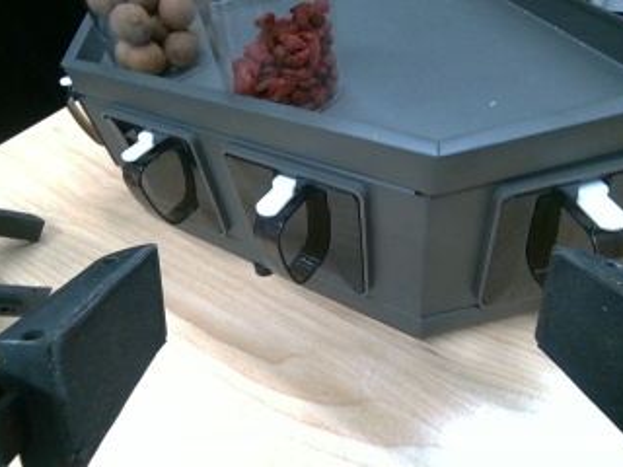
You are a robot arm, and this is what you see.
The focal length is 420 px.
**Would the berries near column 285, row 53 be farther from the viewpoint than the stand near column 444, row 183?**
yes

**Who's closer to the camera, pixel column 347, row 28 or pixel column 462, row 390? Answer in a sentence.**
Looking at pixel column 347, row 28 and pixel column 462, row 390, the camera sits closer to pixel column 462, row 390.

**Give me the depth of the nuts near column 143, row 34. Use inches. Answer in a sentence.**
Looking through the camera, the nuts near column 143, row 34 is about 9.9 inches away.

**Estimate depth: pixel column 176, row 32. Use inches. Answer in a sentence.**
Pixel column 176, row 32 lies at roughly 10.5 inches from the camera.

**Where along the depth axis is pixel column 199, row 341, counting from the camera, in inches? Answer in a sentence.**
In this image, the depth of pixel column 199, row 341 is roughly 10.9 inches.

